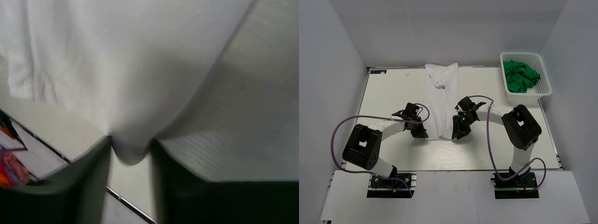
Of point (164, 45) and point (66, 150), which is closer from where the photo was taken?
point (164, 45)

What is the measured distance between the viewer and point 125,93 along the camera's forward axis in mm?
134

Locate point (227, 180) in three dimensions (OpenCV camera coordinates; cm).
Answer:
(4.6, 4.1, 13.7)

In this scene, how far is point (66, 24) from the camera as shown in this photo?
12.5 cm

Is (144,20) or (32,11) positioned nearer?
(144,20)

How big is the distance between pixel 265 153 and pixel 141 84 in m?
0.068

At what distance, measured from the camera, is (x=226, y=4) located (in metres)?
0.073

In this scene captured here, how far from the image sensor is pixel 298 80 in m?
0.076

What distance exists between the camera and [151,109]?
0.128 m

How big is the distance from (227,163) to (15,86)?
17.6 cm

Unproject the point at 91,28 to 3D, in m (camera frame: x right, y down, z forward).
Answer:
(-0.030, -0.043, 0.117)

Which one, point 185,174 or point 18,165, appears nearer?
point 185,174

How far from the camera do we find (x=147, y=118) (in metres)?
0.135

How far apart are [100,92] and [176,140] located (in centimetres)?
5.7

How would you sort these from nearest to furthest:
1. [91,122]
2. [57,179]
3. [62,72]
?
[57,179], [62,72], [91,122]

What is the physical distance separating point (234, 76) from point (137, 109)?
0.062 m

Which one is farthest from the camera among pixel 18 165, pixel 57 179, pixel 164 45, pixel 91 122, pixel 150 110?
pixel 18 165

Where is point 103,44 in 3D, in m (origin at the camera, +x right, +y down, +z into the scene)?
(-0.024, -0.035, 0.120)

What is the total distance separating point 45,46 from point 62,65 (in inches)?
0.61

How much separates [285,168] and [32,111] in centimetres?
24.6

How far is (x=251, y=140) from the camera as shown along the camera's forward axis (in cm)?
10.6

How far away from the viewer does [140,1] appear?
89 millimetres

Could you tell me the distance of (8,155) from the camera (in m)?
0.673
